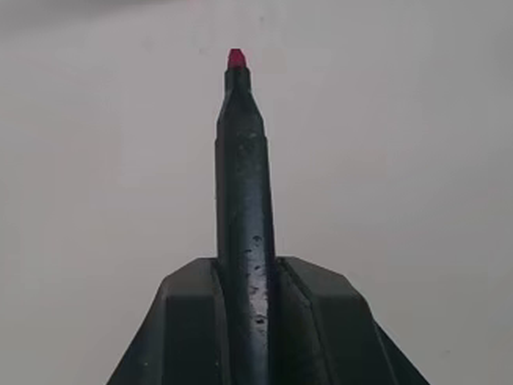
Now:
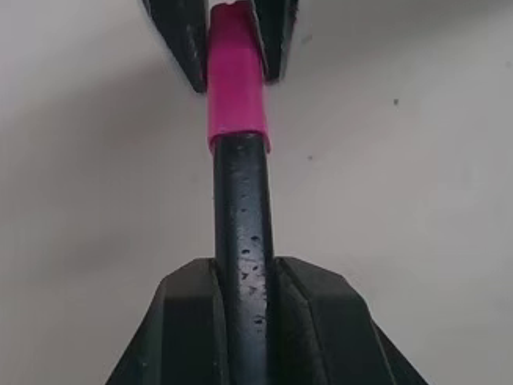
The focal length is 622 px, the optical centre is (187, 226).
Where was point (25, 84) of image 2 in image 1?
out of view
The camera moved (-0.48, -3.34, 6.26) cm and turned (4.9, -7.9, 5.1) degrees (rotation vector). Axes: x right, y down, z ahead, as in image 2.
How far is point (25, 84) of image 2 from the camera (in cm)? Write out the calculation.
In image 1: out of view, so can't triangulate
Depth by eye: about 30.0 cm
